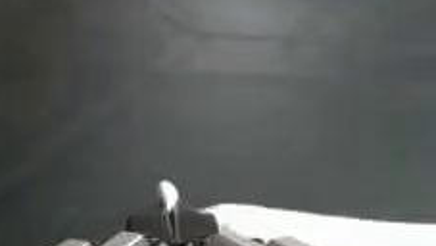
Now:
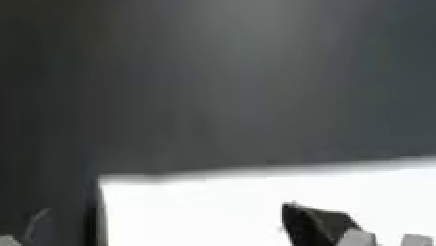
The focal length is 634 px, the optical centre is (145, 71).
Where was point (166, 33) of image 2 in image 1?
[190, 159]
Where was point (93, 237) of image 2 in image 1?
out of view
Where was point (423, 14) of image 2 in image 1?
out of view
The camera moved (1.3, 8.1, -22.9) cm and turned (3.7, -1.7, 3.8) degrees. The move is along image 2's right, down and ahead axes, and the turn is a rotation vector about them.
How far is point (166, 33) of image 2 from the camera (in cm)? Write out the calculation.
Same point in image 1: (190, 159)
Lens distortion: small
Corrected for the turn = (190, 159) rotated by (-3.7, 1.7, -3.8) degrees = (217, 198)
Parallax in y = 198 − 33 = 165 px
Pixels from centre = 198 − 71 = 127 px
Depth = (focal length × move down − pixels from centre × move ahead) / parallax = (634 × 8.1 − 127 × (-22.9)) / 165 = (5135.4 − (-2908.3)) / 165 = 8043.7 / 165 = 48.7 cm
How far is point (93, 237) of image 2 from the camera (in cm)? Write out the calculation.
Same point in image 1: out of view, so can't triangulate
Depth ≈ 31.3 cm
